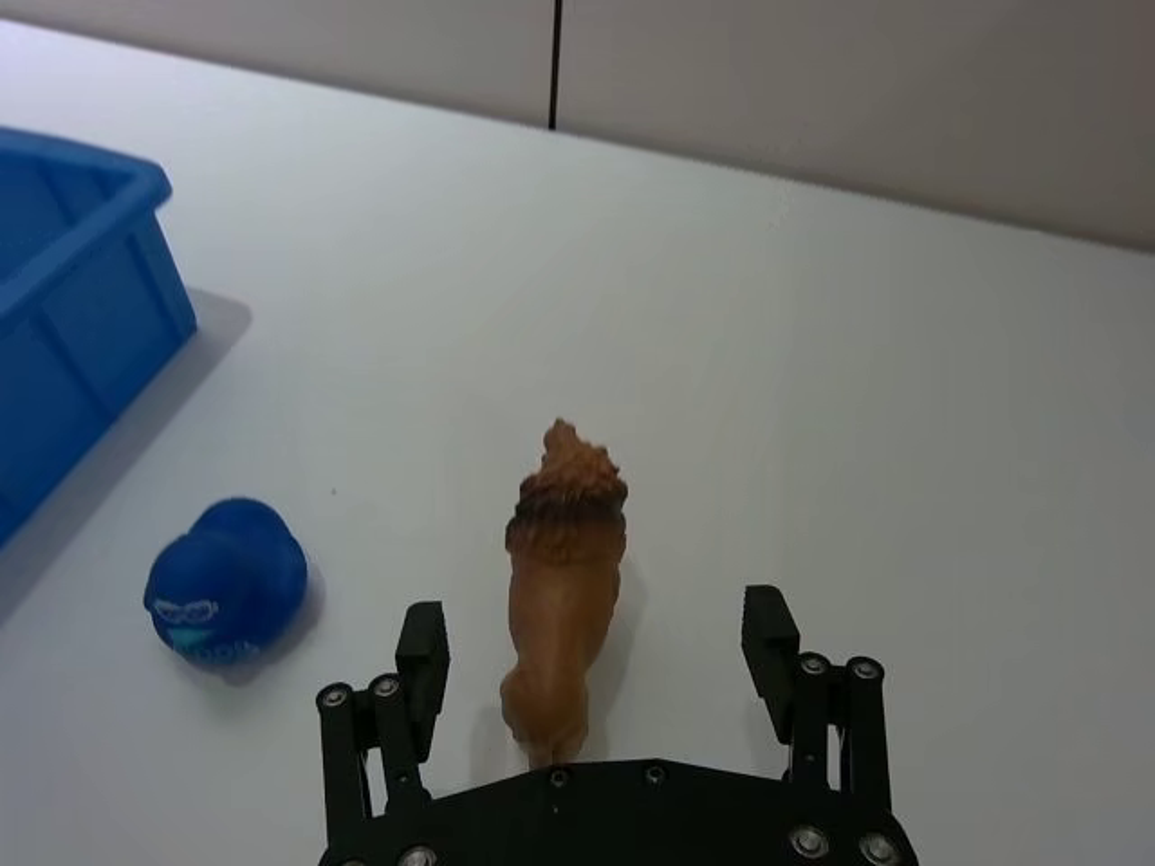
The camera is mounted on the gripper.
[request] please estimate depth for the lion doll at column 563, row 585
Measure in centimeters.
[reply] 18.2
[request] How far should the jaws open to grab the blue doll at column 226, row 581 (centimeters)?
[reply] 4.6
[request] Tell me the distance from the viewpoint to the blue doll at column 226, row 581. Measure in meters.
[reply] 0.193
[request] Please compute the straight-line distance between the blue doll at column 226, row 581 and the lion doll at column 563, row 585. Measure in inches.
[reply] 3.7
